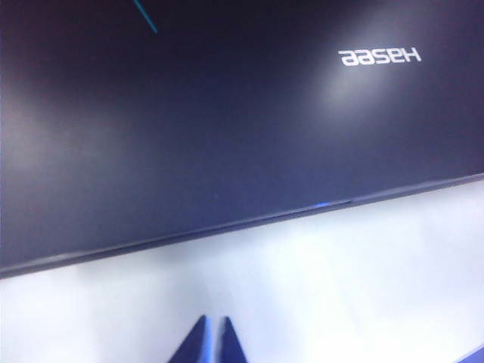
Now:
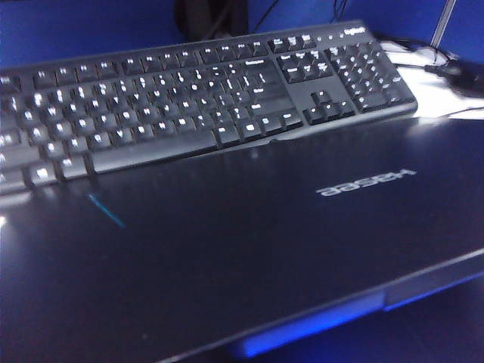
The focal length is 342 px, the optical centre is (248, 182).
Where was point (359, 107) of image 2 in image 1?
out of view
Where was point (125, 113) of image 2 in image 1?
out of view
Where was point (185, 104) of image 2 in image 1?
out of view
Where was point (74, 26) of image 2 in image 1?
out of view
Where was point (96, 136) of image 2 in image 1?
out of view
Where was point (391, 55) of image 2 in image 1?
out of view
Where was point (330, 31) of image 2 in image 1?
out of view
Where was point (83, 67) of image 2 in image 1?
out of view
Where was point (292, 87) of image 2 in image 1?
out of view
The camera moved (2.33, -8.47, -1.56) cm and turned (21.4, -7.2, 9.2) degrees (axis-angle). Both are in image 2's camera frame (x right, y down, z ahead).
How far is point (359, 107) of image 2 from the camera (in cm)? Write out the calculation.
Same point in image 1: out of view, so can't triangulate
Depth ≈ 37.9 cm
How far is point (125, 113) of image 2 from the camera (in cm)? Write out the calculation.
Same point in image 1: out of view, so can't triangulate
Depth ≈ 32.6 cm
